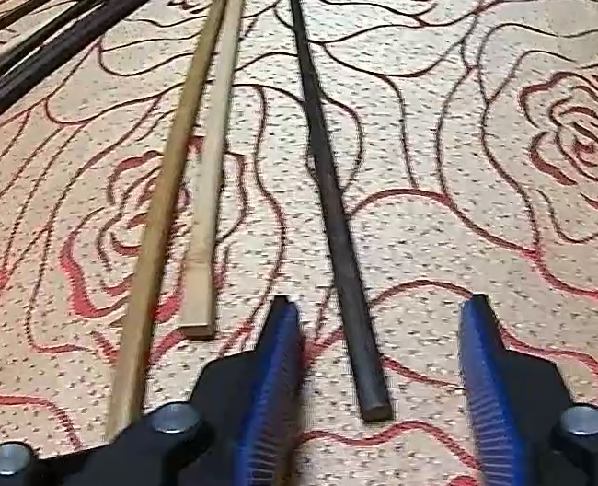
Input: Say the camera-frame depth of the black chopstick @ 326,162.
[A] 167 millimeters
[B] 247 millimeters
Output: [A]
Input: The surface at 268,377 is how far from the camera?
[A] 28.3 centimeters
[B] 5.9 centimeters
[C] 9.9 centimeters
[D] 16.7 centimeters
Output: [C]
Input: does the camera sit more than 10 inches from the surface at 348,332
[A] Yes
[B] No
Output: [B]
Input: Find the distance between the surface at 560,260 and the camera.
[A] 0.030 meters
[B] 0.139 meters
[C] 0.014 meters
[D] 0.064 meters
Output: [B]
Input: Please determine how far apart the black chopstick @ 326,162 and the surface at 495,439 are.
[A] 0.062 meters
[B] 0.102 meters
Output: [B]
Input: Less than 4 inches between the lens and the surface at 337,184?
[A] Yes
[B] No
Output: [B]
